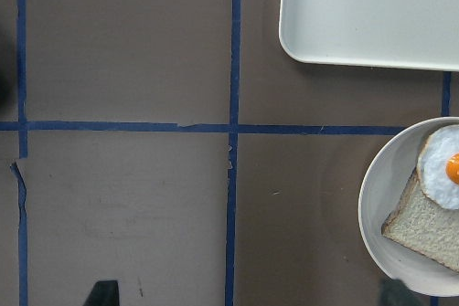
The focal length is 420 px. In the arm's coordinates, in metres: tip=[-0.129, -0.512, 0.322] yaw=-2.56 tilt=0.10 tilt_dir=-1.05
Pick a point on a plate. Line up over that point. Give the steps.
Plate: at (370, 209)
Where the gripper would land: (223, 184)
Gap right in the picture ≈ 0.164 m
Gap up in the picture ≈ -0.029 m
Picture right, in the arm's axes = (cos(yaw), sin(yaw)) = (cos(-2.56), sin(-2.56)) = (-0.836, -0.549)
Picture up, in the arm's axes = (-sin(yaw), cos(yaw)) = (0.549, -0.836)
Move = gap right · picture right + gap up · picture up = 0.164 · (-0.836, -0.549) + (-0.029) · (0.549, -0.836) = (-0.153, -0.066) m
Goal = tip + move = (-0.129, -0.512) + (-0.153, -0.066) = (-0.282, -0.578) m
Length of the move = √((-0.153)² + (-0.066)²) = 0.167 m
Lined up to begin with (within 0.02 m)? 0.167 ≥ 0.02, so no
